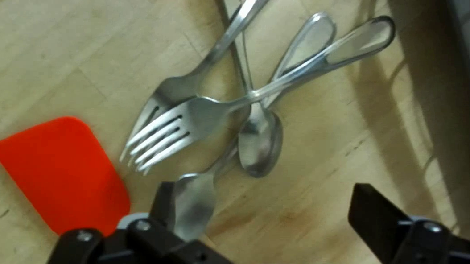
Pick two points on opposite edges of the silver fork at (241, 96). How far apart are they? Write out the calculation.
Physical span ≈ 19.8 cm
Opposite edges: (130, 153), (392, 21)
Span in the image = √((392 - 130)² + (153 - 21)²) = 293 px
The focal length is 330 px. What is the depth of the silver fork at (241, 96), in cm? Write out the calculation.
Depth = focal length · physical span / span in the image = 330 · 19.8 / 293 = 22.3 cm
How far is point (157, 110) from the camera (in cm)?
20.7
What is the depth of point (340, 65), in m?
0.226
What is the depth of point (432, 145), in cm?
27.1
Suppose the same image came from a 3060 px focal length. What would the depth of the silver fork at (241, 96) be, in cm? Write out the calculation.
Depth = focal length · physical span / span in the image = 3060 · 19.8 / 293 = 206.8 cm
